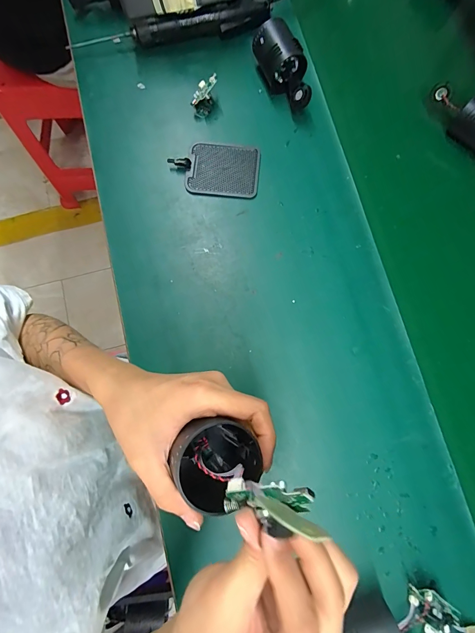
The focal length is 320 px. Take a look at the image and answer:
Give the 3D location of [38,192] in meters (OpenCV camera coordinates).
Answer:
(-0.821, -0.514, 1.306)

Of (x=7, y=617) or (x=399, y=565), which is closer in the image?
(x=7, y=617)

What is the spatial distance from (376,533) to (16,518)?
1.176 feet

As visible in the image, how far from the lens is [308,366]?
392 millimetres

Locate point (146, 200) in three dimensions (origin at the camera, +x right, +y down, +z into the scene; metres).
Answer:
(-0.124, -0.158, 0.430)

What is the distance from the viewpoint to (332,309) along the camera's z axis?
404 millimetres

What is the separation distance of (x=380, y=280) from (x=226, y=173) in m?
0.254

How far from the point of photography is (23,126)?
0.923 m

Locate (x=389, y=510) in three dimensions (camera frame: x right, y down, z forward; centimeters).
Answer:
(17.4, 22.2, 36.2)

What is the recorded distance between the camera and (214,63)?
0.474 metres

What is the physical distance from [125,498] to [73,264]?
43.09 inches

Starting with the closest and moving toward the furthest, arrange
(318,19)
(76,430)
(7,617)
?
(7,617) < (76,430) < (318,19)

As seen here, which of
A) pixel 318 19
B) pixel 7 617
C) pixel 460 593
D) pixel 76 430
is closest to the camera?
pixel 7 617

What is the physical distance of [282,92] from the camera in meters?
0.466

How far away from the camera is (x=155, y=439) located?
0.205 m

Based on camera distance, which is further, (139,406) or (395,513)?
(395,513)

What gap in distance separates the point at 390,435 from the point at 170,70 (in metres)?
0.600

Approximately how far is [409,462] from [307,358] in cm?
16.6

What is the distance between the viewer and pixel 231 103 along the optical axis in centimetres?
46.1

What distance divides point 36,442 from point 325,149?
48.0cm

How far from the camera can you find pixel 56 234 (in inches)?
48.91

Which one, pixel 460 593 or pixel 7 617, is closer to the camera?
pixel 7 617

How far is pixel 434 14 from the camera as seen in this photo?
557mm
